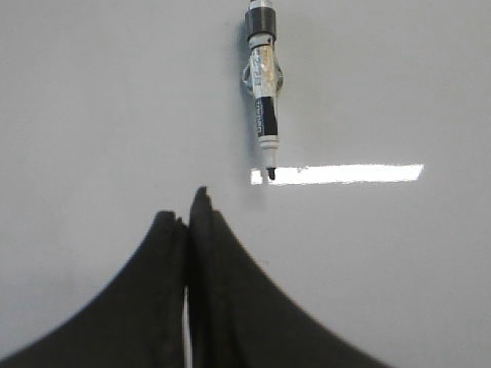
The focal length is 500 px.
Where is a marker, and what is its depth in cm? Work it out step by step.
Pixel: (261, 74)
Endpoints: (246, 87), (281, 87)
Span in the image = 281 - 246 = 35 px
Actual span ≈ 2.6 cm
Depth = focal length * actual span / span in the image = 500 * 2.6 / 35 = 37.1 cm
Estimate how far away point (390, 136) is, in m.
0.36
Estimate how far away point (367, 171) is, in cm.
36.1
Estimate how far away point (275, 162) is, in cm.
36.7
